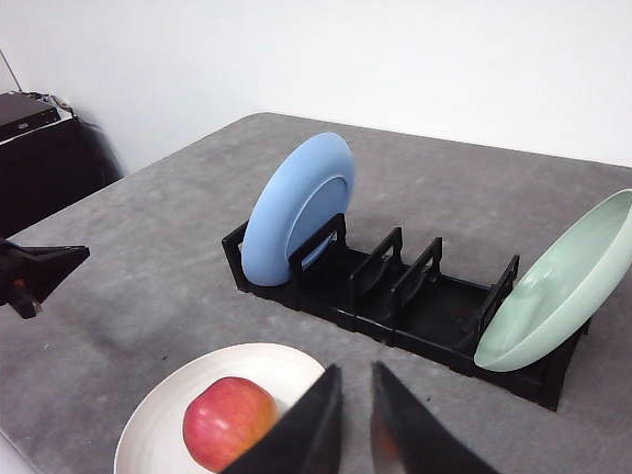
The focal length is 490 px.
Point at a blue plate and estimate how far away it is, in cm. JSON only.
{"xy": [309, 187], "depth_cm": 51.7}
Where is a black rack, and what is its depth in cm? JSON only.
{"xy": [435, 315], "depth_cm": 55.3}
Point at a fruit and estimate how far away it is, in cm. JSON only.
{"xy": [232, 414], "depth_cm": 40.4}
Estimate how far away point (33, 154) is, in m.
1.59
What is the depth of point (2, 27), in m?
1.73
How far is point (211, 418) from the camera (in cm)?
40.5
